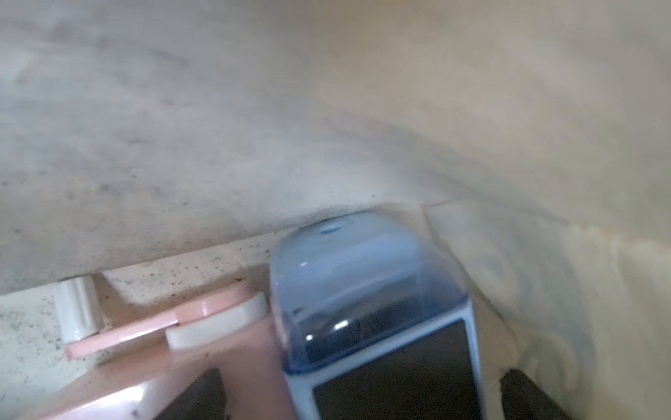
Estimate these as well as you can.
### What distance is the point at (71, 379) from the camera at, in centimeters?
11.4 centimeters

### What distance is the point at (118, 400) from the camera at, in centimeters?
9.3 centimeters

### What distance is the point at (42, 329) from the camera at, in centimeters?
11.2 centimeters

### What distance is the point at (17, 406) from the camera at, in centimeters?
11.4 centimeters

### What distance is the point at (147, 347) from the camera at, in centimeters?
11.5 centimeters

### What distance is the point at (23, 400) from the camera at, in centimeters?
11.4 centimeters

